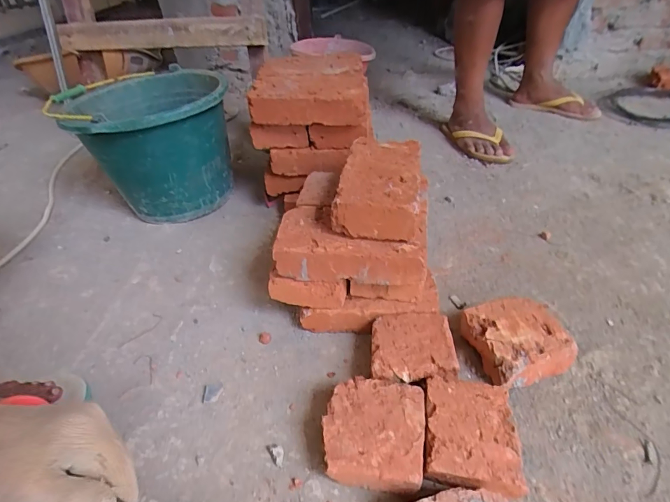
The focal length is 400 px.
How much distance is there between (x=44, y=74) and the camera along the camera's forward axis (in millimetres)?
1237

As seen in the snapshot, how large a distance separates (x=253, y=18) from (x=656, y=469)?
1.014m

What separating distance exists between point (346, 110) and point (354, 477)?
49.6cm

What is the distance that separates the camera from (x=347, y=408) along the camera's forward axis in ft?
1.406

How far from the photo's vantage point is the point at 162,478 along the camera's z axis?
1.406 ft

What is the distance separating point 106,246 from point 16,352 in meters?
0.240

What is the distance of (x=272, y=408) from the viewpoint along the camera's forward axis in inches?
19.12

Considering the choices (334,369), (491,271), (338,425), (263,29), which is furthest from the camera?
(263,29)

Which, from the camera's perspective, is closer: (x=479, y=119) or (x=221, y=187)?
(x=221, y=187)

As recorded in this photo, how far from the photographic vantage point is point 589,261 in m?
0.627

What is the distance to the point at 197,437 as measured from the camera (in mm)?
462

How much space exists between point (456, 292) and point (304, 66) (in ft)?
1.546

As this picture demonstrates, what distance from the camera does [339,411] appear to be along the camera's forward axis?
16.78 inches

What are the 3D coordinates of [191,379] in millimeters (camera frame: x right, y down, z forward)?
(-189, 169, 520)

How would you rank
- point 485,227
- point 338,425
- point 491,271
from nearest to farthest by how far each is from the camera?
1. point 338,425
2. point 491,271
3. point 485,227

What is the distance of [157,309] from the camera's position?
1.987 feet

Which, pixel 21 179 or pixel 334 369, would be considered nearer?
pixel 334 369

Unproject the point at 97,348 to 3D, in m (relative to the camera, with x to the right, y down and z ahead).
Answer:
(-0.335, 0.137, 0.559)

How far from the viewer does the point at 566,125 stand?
965mm

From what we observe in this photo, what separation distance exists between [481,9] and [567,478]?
71.9cm

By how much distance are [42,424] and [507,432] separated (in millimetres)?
408

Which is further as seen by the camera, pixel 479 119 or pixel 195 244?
pixel 479 119

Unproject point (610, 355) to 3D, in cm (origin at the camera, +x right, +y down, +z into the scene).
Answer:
(35.3, 13.4, 50.6)
